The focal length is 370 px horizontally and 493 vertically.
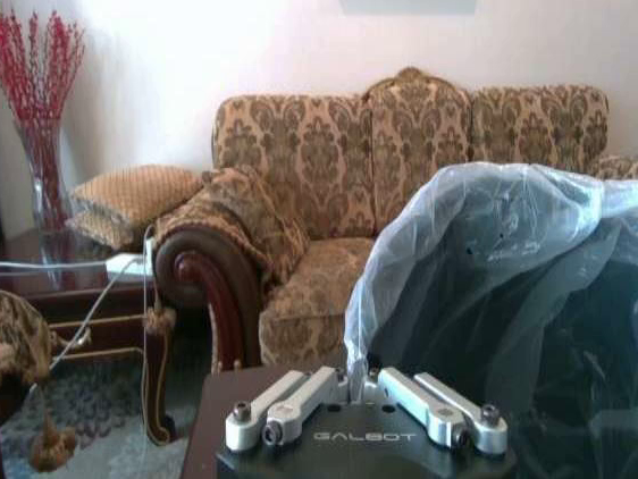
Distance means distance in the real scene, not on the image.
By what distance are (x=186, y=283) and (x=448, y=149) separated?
137.5 centimetres

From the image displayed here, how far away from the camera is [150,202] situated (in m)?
1.566

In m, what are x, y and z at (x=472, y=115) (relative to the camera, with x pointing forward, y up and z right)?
(1.922, 0.497, 0.817)

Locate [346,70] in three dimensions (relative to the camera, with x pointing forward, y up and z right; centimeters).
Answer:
(208.9, 72.1, 15.8)

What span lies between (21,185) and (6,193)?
8.0 centimetres

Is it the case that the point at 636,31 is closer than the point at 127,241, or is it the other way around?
the point at 127,241

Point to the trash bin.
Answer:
(532, 305)

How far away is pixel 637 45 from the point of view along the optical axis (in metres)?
2.224

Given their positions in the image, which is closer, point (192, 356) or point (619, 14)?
point (192, 356)

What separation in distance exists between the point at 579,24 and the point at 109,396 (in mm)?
2969

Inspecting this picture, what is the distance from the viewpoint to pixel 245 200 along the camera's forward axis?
54.03 inches

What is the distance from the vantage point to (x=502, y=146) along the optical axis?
1.889 metres

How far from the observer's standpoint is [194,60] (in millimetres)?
1991

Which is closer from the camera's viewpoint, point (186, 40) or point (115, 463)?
point (115, 463)

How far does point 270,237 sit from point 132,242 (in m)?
0.589

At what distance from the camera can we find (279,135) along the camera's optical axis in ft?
5.863

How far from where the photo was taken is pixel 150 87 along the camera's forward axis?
1.992m

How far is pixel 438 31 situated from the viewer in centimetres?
210.4
